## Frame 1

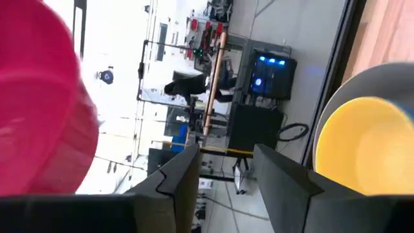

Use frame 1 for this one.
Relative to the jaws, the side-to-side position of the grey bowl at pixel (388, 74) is 156mm right.
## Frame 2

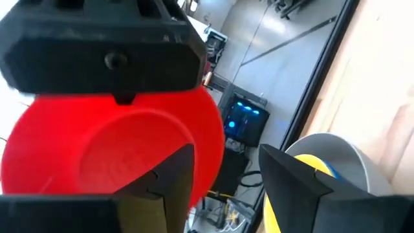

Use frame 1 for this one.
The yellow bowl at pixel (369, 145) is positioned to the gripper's right.
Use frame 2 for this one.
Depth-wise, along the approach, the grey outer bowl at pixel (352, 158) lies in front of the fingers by 125mm.
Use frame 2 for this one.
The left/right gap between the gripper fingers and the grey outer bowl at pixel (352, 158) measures 165mm right.
